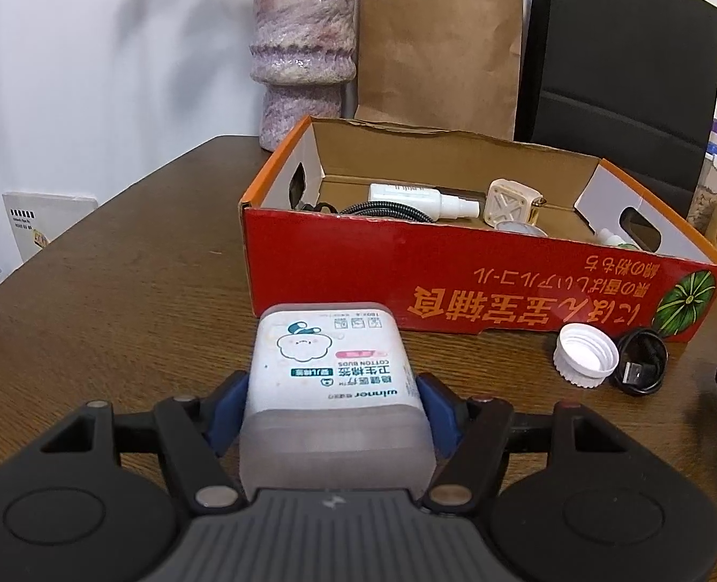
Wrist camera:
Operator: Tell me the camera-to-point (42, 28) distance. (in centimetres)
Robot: 48.6
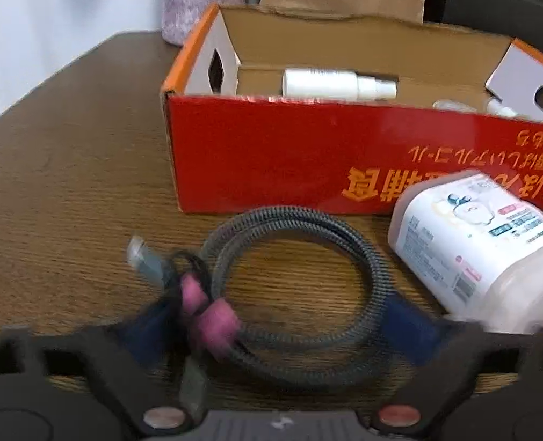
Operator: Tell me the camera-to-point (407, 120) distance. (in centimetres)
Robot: 17.6
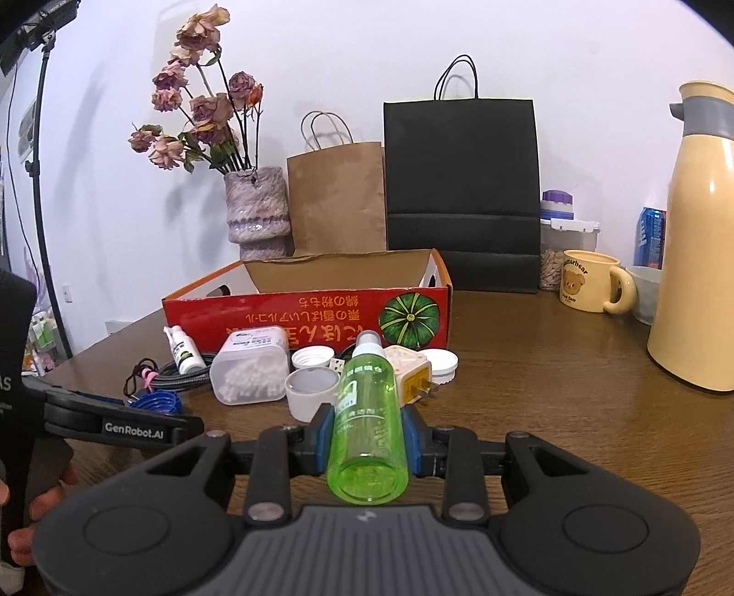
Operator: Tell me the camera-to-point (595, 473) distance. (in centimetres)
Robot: 6.0
